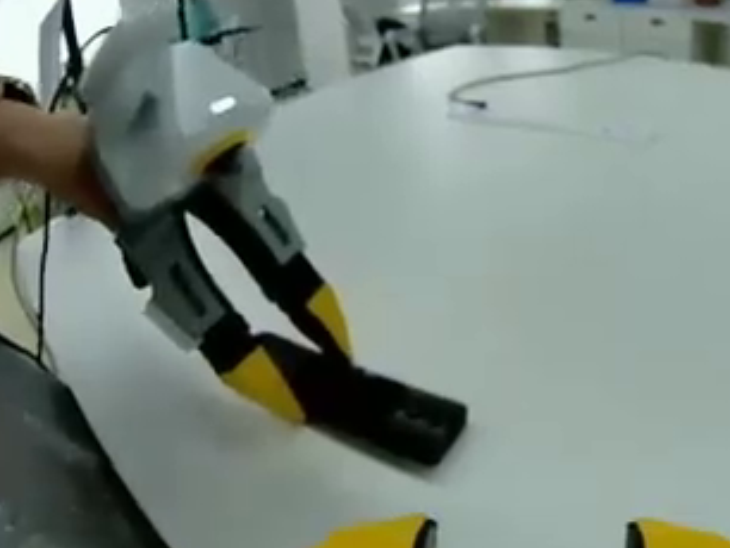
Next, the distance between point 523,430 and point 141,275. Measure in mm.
197 millimeters.

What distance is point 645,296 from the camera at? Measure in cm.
28 centimeters.

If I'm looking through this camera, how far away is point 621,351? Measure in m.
0.25 meters.

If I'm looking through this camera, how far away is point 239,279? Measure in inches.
16 inches.

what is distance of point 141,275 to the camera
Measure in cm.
22 centimeters.

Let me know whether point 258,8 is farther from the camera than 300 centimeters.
Yes.

